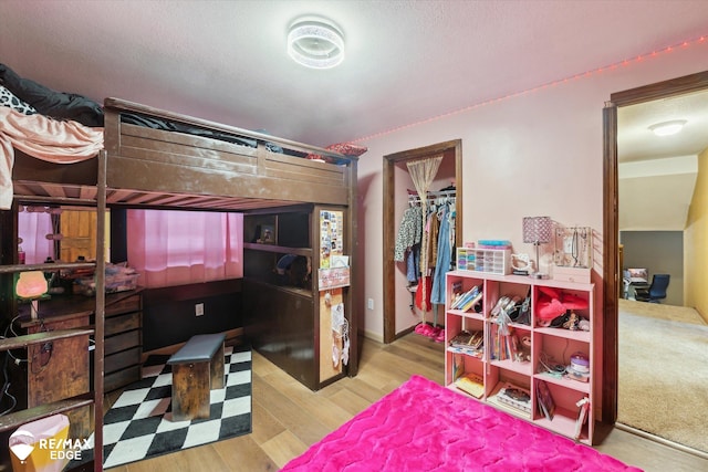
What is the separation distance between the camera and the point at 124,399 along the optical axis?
6.98 feet

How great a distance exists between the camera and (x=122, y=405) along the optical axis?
6.75 ft

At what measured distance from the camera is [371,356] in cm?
290

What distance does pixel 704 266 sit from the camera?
12.5 feet

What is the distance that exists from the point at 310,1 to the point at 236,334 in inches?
130

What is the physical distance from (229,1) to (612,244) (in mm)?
2713

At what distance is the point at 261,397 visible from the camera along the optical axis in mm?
2176

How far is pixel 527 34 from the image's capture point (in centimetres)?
153

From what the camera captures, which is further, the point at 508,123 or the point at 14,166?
the point at 508,123

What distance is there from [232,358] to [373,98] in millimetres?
2917

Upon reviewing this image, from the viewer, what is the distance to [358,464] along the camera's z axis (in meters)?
1.52

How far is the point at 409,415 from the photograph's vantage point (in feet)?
6.41

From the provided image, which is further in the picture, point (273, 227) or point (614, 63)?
point (273, 227)

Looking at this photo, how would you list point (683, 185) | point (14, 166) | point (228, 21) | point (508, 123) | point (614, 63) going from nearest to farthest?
point (14, 166) < point (228, 21) < point (614, 63) < point (508, 123) < point (683, 185)

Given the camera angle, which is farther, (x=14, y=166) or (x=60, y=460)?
(x=60, y=460)

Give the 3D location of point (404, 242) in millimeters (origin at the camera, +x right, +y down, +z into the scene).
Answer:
(607, 80, 3246)

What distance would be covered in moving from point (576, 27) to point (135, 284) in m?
3.72

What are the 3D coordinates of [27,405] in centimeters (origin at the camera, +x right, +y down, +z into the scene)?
(-193, 100, 159)

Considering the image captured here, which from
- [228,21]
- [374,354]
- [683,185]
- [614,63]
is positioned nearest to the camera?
[228,21]

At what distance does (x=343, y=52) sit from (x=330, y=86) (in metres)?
0.52

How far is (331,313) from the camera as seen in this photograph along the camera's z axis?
7.83 ft

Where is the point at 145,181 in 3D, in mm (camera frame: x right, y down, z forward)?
(-1106, -288, 1428)

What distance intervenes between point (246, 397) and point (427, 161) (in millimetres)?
2931
